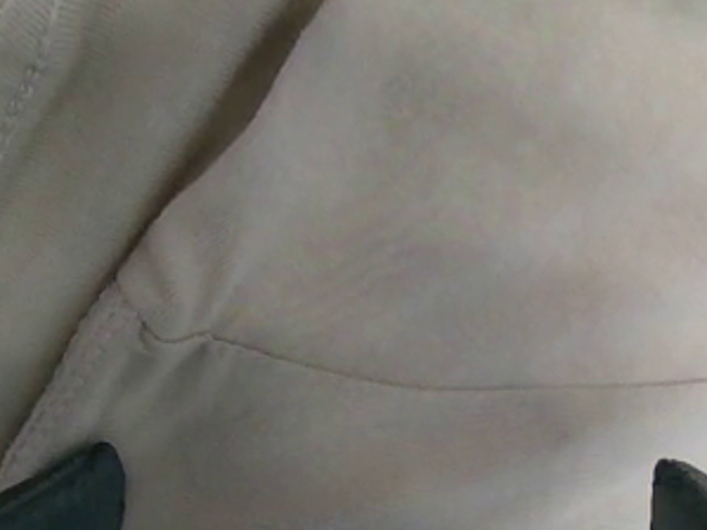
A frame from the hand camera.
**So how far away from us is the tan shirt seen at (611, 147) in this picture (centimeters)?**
16.8 cm

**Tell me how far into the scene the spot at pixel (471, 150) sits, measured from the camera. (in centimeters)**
15.8 cm

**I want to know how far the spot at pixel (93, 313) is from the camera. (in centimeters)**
14.4 cm

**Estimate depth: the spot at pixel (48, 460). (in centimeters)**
14.7 cm

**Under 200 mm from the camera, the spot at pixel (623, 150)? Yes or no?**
yes

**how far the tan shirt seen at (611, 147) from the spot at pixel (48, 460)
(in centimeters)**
11.0 cm

